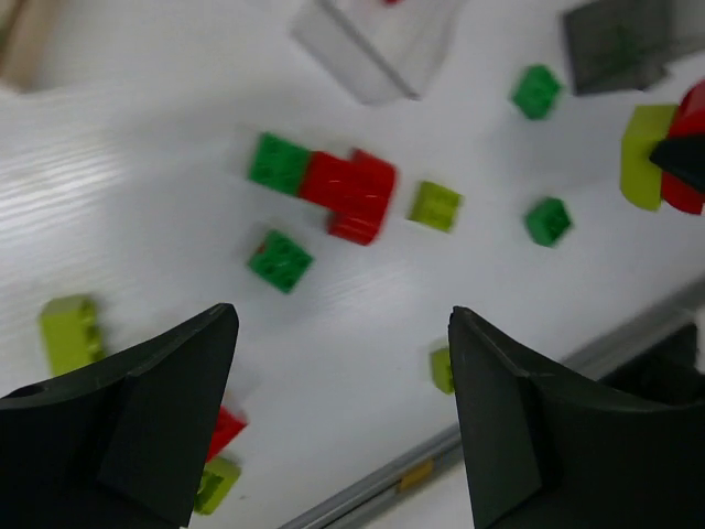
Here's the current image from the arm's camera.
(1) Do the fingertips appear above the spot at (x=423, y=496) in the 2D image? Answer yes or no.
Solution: Yes
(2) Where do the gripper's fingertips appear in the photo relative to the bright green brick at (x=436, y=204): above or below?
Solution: Below
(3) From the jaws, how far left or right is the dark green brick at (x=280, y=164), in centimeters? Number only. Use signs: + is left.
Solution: 4.0
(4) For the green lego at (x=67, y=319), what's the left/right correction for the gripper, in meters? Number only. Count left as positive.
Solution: 0.144
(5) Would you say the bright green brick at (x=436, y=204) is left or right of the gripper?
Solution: right
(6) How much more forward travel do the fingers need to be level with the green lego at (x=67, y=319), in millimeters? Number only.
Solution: 39
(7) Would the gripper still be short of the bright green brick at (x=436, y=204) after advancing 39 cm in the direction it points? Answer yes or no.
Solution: No
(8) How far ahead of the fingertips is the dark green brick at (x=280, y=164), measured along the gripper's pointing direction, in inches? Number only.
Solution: 5.4
